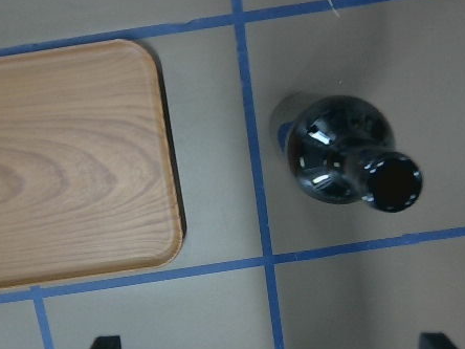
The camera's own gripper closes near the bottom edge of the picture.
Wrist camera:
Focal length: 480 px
In the wrist camera image, the vertical offset of the bottle from the gripper's pointing line is 6 centimetres up.
Relative to my fingers, the bottle is on my right.
The forward offset of the bottle from the gripper's fingertips along the gripper's pointing direction is 16 centimetres.
